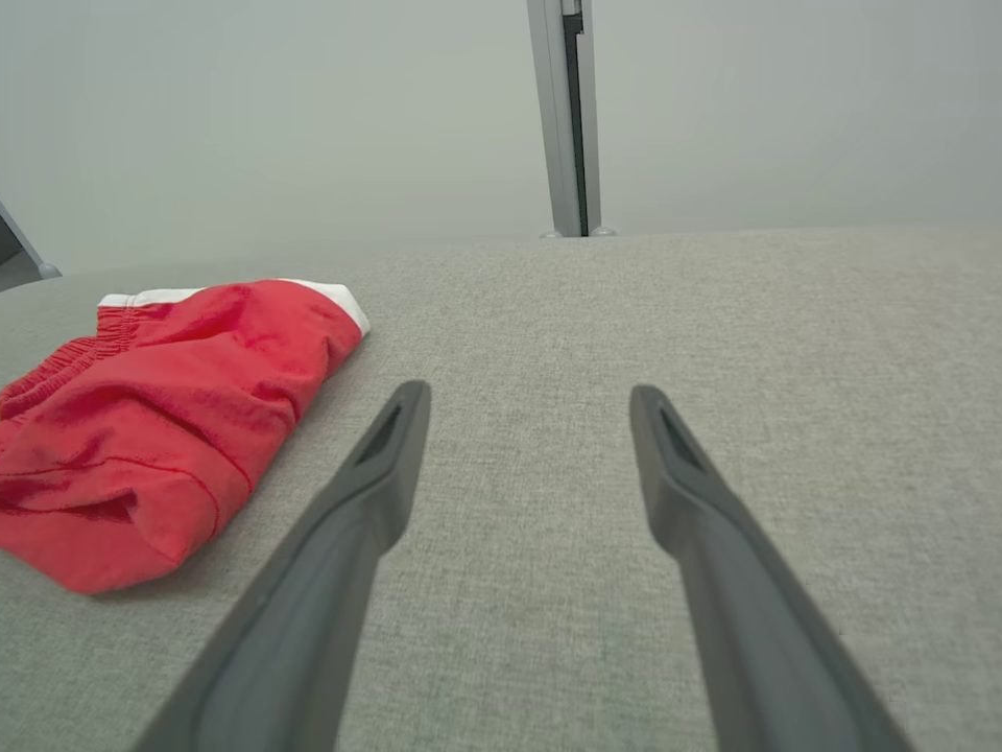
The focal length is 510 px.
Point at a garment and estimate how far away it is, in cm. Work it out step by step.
Location: (152, 417)
Endpoints: (27, 563), (261, 280)
Span in pixels = √((261 - 27)² + (563 - 280)²) = 367 px
Physical span ≈ 14.8 cm
Depth = focal length · physical span / span in pixels = 510 · 14.8 / 367 = 20.6 cm
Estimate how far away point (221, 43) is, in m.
0.613
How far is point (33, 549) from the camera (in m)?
0.175
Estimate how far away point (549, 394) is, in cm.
23.4
